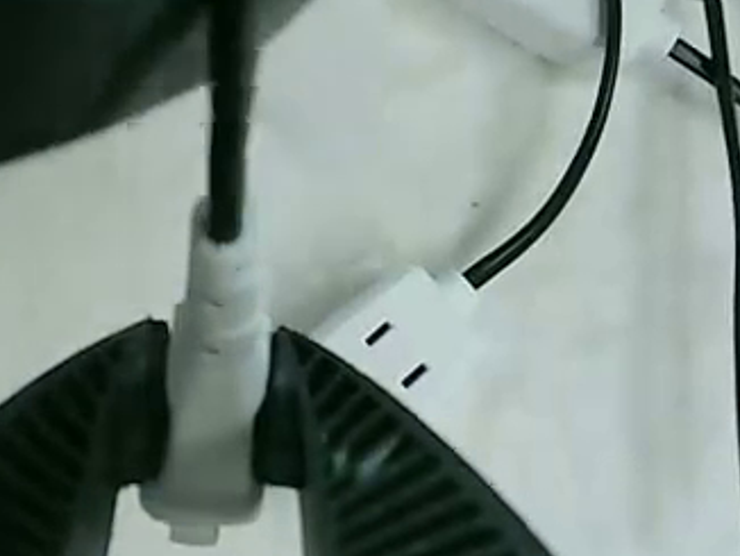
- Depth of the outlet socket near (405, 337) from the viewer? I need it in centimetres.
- 23.5 centimetres
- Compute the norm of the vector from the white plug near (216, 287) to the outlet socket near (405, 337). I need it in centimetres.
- 12.6 centimetres
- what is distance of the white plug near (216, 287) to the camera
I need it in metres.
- 0.111 metres
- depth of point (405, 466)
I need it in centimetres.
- 10.5 centimetres
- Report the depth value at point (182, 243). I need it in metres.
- 0.240 metres
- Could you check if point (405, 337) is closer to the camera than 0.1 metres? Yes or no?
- no
